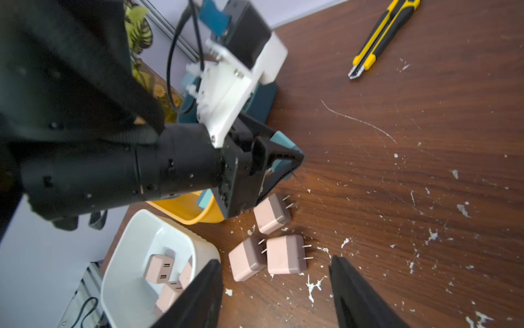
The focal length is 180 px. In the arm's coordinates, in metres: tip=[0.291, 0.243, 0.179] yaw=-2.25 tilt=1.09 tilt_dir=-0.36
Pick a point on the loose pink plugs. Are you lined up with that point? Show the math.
Loose pink plugs: pixel (286, 254)
Going straight down, the gripper lands at: (343, 277)
Offset right in the picture ≈ -0.060 m
Offset up in the picture ≈ 0.023 m
Picture right, in the arm's axes = (cos(yaw), sin(yaw)) = (cos(-2.25), sin(-2.25)) = (-0.628, -0.778)
Picture up, in the arm's axes = (-sin(yaw), cos(yaw)) = (0.778, -0.628)
Move = offset right · picture right + offset up · picture up = -0.060 · (-0.628, -0.778) + 0.023 · (0.778, -0.628) = (0.056, 0.032) m
New position = tip + move = (0.291, 0.243) + (0.056, 0.032) = (0.347, 0.275) m
Distance to move = √(0.056² + 0.032²) = 0.064 m
Lined up (within 0.02 m)? 0.064 ≥ 0.02, so no
